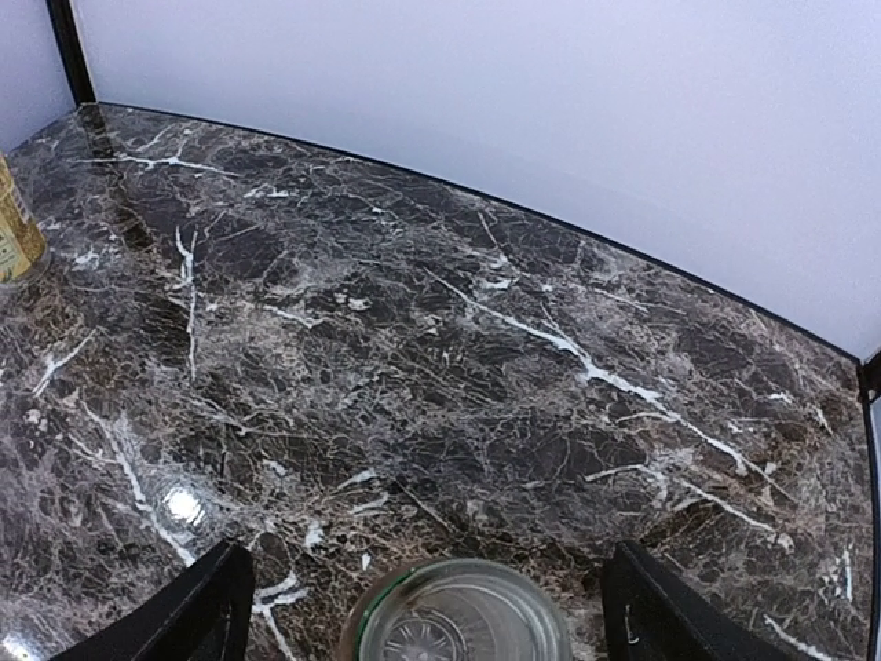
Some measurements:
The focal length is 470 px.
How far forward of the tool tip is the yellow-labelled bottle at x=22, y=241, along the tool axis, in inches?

About 9.4 in

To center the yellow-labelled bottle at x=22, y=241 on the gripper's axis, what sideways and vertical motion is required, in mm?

Left: 349 mm / up: 29 mm

